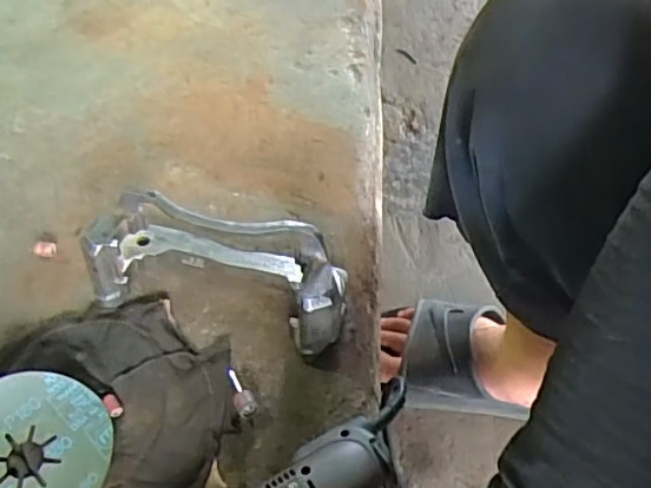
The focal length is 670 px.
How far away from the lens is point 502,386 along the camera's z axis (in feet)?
2.086

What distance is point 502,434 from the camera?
682mm

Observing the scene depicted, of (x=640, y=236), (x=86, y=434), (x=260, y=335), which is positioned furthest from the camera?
(x=260, y=335)

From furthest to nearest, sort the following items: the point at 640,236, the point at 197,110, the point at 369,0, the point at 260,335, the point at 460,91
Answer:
the point at 369,0
the point at 197,110
the point at 260,335
the point at 460,91
the point at 640,236

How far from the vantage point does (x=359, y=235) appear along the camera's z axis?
0.551 m

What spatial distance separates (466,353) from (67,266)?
14.49 inches

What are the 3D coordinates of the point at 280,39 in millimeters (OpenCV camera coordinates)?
(-47, -211, 694)

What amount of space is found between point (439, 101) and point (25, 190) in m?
0.597

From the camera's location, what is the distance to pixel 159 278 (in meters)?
0.524

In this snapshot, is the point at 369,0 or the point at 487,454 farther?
the point at 369,0

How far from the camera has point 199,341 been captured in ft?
1.615

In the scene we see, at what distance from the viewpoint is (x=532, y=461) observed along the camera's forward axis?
0.269m

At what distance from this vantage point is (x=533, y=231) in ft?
1.158

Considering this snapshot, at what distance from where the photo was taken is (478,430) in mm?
685

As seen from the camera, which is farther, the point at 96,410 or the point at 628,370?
the point at 96,410

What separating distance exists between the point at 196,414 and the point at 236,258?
4.86 inches

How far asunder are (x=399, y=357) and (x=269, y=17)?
0.383 meters

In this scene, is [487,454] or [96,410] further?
[487,454]

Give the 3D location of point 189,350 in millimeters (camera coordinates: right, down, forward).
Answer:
(-98, 77, 482)

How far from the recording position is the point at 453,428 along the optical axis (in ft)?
2.251

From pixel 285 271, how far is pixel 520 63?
0.254 meters

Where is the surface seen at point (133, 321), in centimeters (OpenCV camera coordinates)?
(-14.1, 5.7, 49.3)

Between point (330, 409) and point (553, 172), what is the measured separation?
0.751ft
